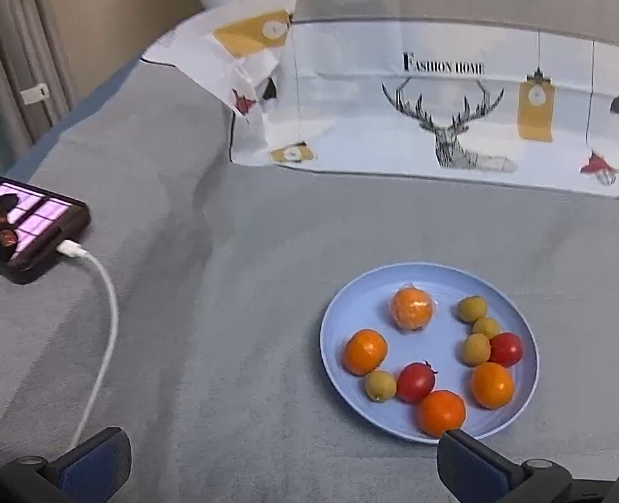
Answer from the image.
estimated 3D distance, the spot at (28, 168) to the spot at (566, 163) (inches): 27.7
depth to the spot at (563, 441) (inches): 13.1
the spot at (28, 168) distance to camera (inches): 14.6
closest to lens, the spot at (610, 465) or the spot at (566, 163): spot at (610, 465)
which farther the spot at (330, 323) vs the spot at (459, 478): spot at (330, 323)
